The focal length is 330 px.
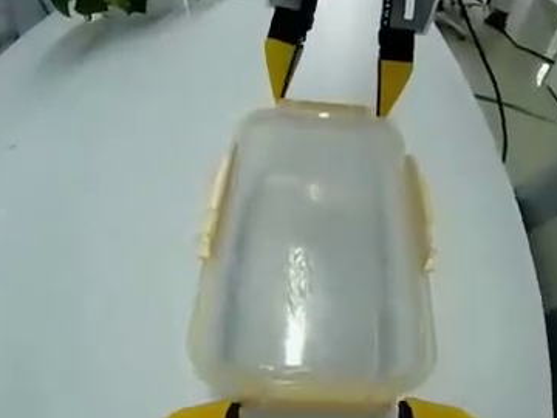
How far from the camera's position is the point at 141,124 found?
32.9 cm

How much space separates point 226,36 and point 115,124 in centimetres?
22.6

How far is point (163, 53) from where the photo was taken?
1.415 feet

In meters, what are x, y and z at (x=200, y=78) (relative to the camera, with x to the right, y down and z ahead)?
(-0.101, -0.162, 0.377)

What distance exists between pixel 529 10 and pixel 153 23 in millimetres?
3468

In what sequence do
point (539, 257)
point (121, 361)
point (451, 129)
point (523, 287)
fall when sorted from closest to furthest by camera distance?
point (121, 361)
point (523, 287)
point (539, 257)
point (451, 129)

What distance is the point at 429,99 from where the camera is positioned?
1.153ft

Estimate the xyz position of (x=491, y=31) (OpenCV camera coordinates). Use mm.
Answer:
(2142, -2021, 2599)

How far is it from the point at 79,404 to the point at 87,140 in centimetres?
27.2

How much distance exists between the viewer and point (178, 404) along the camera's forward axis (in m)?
0.172

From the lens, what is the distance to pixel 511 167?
1.411m

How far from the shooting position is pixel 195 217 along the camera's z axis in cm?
25.4

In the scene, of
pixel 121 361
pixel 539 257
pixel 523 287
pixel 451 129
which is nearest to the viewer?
pixel 121 361

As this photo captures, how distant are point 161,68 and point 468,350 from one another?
1.529 feet

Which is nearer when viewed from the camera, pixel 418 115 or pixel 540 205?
pixel 540 205

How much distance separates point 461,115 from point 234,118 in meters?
0.261

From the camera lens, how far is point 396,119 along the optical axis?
1.065 ft

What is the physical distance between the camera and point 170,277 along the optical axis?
22.4cm

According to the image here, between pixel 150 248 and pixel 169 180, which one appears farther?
pixel 169 180

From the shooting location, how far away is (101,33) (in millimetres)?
539

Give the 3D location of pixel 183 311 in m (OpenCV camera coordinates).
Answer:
(-0.066, 0.067, 0.209)

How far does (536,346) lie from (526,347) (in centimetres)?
1.1

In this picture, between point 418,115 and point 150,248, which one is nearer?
point 150,248
